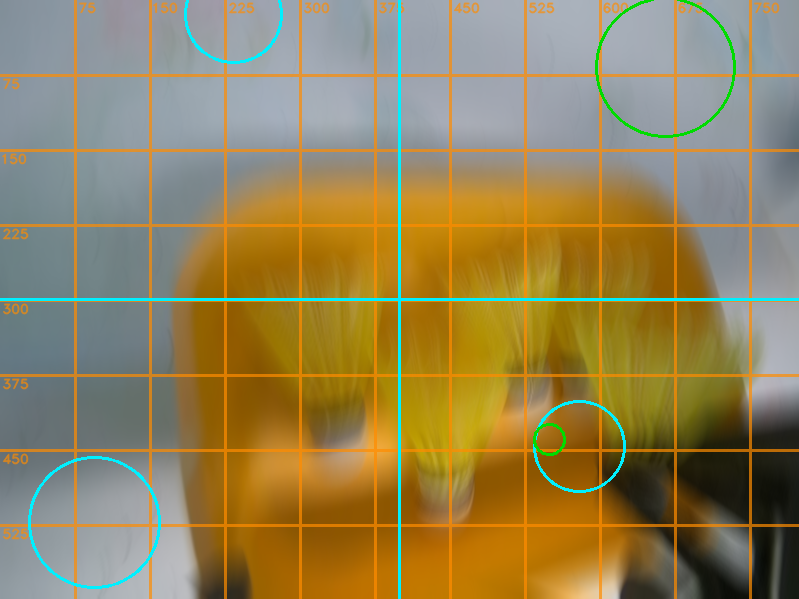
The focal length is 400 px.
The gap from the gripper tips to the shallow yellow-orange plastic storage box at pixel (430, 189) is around 0.135 m.
